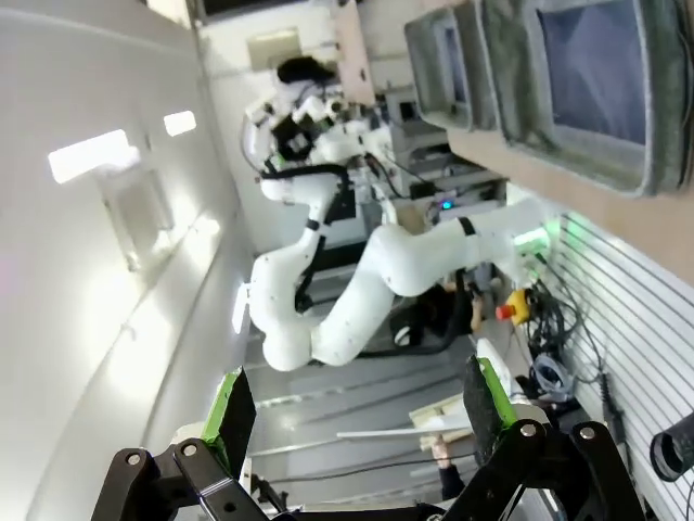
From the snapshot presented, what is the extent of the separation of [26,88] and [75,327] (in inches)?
54.55

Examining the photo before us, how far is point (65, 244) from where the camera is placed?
1830 millimetres

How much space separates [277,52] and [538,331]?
5205 mm

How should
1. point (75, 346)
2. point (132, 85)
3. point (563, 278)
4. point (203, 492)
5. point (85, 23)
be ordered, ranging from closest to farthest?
point (203, 492) → point (563, 278) → point (75, 346) → point (85, 23) → point (132, 85)

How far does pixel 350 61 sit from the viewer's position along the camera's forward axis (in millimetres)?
2332

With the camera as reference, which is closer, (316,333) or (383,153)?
(316,333)

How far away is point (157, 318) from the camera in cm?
267.8

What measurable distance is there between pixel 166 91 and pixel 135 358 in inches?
111.50

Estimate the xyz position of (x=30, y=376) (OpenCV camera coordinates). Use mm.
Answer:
(-1443, 484, 1375)

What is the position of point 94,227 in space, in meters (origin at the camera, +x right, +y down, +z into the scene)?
(-1.547, -0.271, 2.125)

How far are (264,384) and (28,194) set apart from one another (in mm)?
3197

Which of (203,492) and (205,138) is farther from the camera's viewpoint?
(205,138)

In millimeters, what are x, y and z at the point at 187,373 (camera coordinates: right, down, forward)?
(-1259, 826, 2952)

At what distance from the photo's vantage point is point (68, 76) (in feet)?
6.345

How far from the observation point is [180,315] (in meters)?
3.059

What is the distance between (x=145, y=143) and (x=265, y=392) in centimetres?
279.3

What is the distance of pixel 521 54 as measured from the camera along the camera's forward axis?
1.493ft

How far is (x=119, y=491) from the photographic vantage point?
77mm

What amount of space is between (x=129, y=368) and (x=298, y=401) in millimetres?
2142

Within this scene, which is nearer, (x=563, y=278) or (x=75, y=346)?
(x=563, y=278)

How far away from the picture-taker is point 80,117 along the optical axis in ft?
6.820

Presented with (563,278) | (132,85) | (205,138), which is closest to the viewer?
(563,278)

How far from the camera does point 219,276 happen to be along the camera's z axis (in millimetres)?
4218
